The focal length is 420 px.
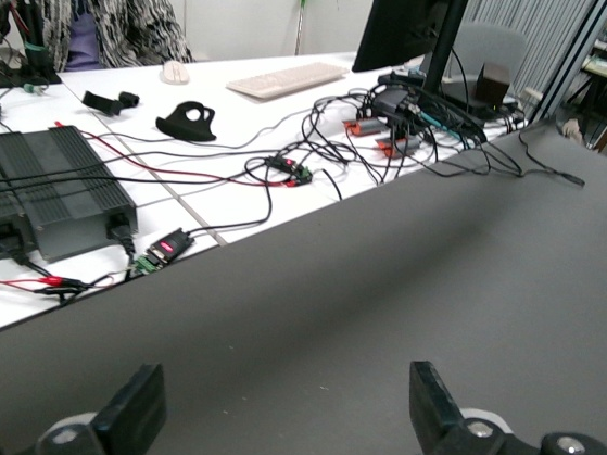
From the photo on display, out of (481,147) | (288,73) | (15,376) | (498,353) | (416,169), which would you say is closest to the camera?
(15,376)

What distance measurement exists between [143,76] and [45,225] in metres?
0.660

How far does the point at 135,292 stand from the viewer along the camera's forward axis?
50.9 cm

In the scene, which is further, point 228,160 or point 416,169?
point 416,169

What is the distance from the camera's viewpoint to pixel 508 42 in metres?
2.086

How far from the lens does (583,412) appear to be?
0.483 metres

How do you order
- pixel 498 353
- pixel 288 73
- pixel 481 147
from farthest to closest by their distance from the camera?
pixel 288 73 → pixel 481 147 → pixel 498 353

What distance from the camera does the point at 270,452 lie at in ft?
1.280

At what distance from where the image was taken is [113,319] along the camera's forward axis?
1.555ft

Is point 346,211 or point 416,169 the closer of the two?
point 346,211

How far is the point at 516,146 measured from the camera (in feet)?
3.691

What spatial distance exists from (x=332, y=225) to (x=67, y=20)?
112.0 cm

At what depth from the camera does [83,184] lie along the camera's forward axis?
57.2 centimetres

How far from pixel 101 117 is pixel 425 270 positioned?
68.0 centimetres

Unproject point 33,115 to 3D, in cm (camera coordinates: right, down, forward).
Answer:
(-50.7, -21.0, 79.9)

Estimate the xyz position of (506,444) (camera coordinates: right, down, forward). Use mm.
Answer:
(49, 52, 98)

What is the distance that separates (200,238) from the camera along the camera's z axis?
0.610 metres

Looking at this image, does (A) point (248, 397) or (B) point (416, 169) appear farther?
(B) point (416, 169)

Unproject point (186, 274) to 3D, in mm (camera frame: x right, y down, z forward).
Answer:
(-151, 60, 547)

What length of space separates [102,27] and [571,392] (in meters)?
1.509

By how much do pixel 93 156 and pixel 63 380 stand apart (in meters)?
0.341

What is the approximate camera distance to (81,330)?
457mm

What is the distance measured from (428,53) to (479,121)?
0.252 m
